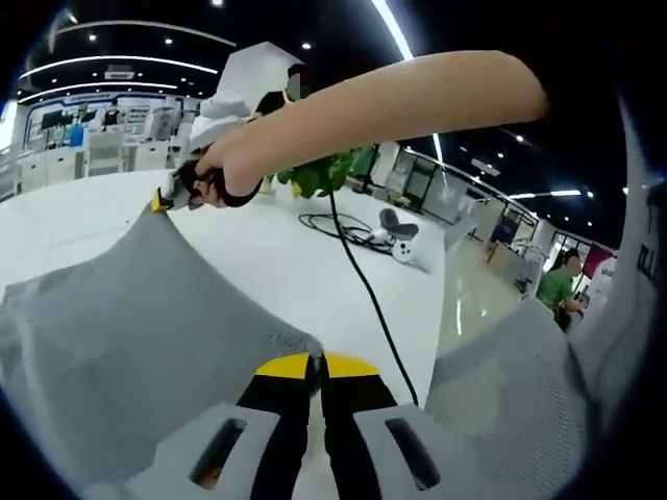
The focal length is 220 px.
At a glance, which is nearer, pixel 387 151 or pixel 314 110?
pixel 314 110

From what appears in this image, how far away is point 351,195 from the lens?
4.817ft

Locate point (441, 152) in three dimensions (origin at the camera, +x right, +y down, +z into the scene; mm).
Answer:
(2842, -2451, 4448)

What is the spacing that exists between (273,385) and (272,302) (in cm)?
22.9

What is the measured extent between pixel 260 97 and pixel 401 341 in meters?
3.437

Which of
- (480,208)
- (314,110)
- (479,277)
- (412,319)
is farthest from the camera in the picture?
(480,208)

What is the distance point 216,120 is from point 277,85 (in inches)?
130.41

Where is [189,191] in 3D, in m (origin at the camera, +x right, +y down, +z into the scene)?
(-0.163, -0.074, 0.222)

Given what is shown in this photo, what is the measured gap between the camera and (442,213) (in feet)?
16.785

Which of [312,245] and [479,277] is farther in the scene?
[479,277]

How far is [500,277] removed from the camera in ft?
13.176

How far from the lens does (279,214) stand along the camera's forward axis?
644 mm

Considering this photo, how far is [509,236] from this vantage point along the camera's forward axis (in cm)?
432.5

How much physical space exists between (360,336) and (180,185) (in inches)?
11.95

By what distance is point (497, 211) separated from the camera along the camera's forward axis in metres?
4.369

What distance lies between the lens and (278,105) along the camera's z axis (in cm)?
141.4

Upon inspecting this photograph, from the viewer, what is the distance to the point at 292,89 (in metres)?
1.380
